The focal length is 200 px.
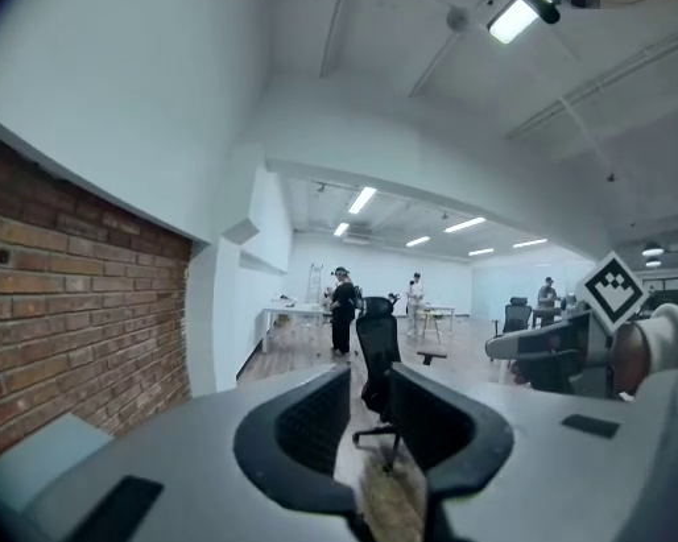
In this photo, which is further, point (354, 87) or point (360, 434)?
point (354, 87)

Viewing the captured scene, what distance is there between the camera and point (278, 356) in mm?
3198

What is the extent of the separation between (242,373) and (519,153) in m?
4.986

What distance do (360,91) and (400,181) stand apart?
107.7 centimetres

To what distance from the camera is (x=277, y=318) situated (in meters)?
5.823

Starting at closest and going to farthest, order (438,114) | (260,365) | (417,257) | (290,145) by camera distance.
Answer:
(290,145) < (438,114) < (260,365) < (417,257)

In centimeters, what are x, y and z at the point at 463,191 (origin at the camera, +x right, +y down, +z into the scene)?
(129.2, -84.4, 175.2)

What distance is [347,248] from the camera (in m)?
5.522

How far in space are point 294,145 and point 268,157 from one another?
23.9 centimetres

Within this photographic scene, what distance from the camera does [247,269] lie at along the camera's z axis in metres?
2.691

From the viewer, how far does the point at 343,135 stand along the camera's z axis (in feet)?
5.144

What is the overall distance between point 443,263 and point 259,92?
5640 mm

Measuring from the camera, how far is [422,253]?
5294mm

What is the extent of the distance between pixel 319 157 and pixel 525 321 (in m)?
4.004

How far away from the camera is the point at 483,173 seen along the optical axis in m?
1.808

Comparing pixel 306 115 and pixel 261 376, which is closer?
pixel 306 115

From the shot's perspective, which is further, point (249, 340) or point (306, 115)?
point (249, 340)

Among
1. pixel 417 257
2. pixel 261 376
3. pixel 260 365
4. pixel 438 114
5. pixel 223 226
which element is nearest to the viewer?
pixel 223 226

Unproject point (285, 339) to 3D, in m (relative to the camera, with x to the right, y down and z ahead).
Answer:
(-1.180, 1.485, 4.240)

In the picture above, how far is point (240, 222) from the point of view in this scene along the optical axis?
1.298 meters

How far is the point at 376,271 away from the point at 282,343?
3.023m

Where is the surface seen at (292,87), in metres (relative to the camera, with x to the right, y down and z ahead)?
(-0.512, -1.734, 1.497)

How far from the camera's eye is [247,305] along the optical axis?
110.89 inches
